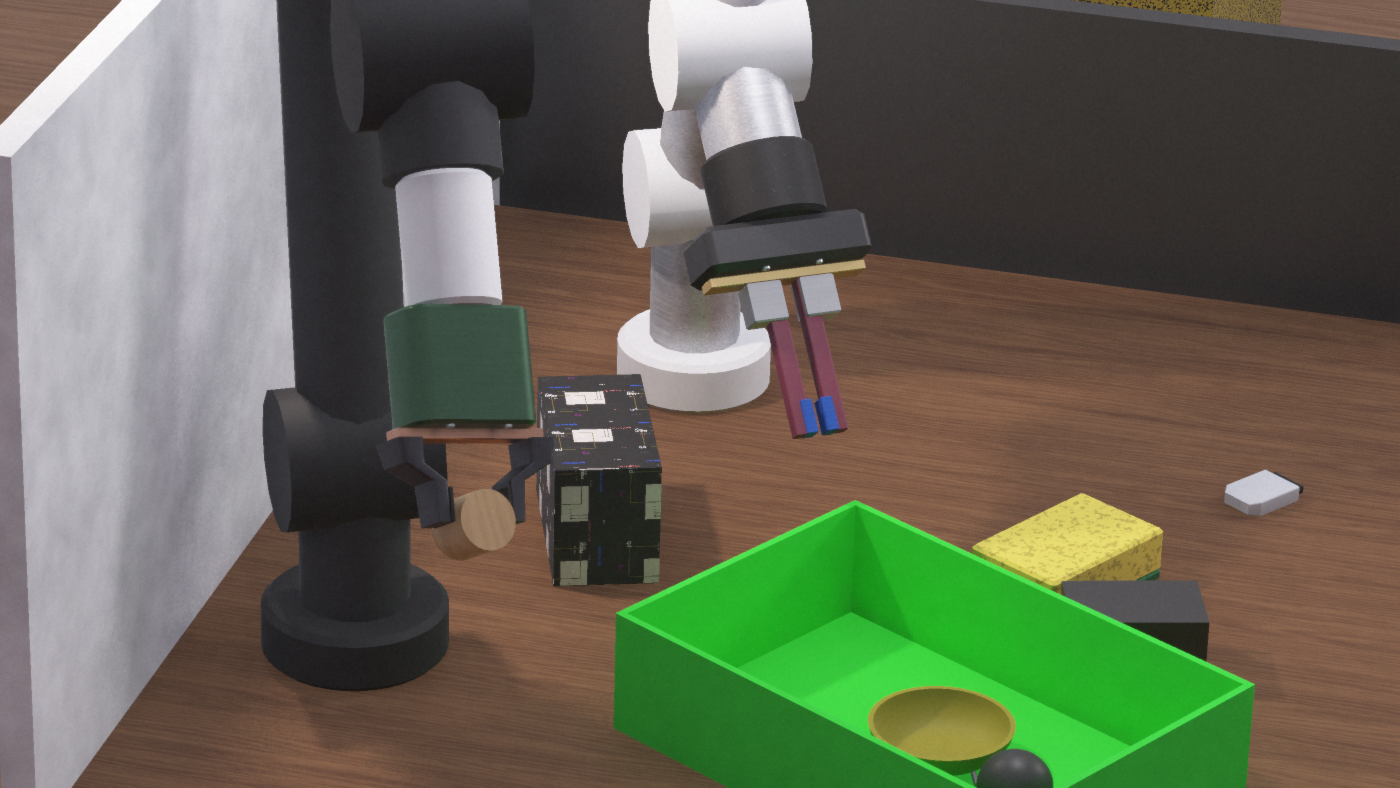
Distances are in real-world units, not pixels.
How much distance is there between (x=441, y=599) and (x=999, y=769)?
0.367 meters

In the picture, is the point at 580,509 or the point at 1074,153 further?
the point at 1074,153

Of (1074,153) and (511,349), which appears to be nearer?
(511,349)

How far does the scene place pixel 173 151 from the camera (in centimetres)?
281.6

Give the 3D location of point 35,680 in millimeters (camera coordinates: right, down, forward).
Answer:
(-359, 155, 2711)

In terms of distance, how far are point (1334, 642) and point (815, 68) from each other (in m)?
0.657

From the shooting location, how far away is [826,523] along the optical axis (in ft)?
9.654

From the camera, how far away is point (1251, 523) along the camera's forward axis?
311.0 cm

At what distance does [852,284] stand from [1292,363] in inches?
12.08

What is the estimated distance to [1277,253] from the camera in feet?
11.170

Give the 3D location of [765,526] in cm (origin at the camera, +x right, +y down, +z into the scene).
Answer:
(4.0, 8.2, 309.0)

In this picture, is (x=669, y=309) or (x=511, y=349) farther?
(x=669, y=309)

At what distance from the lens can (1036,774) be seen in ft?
9.041

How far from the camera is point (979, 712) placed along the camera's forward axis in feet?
9.360

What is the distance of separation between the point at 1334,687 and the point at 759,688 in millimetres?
375

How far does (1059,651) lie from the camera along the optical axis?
2874mm

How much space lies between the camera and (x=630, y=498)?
2.993 meters
